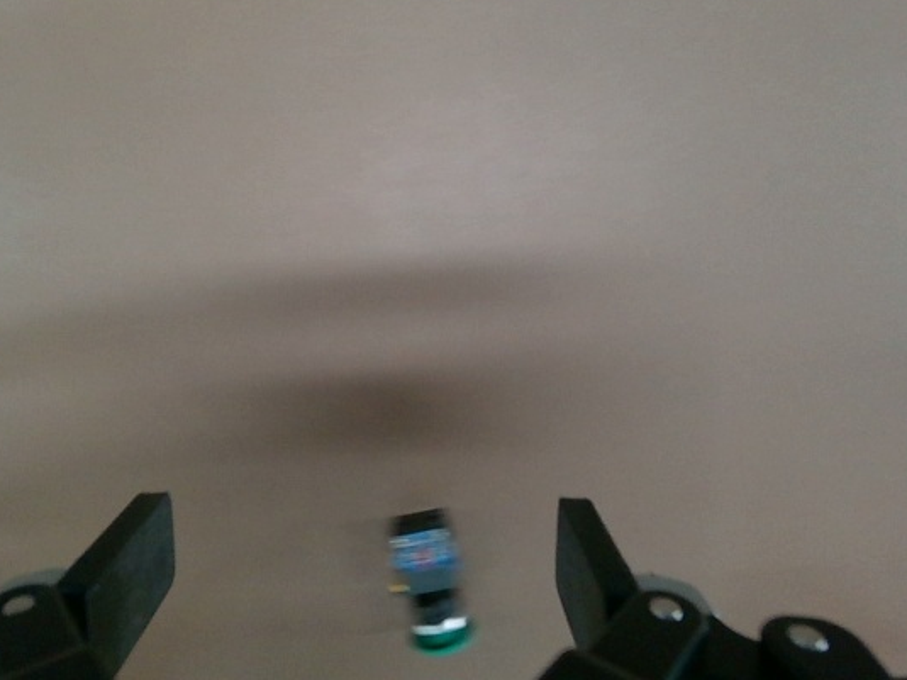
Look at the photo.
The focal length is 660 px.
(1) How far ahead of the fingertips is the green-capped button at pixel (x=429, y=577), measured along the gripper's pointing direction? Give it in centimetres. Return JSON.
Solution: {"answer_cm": 21.3}
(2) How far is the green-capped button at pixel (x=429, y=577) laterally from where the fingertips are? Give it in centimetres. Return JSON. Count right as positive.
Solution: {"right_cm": 2.2}
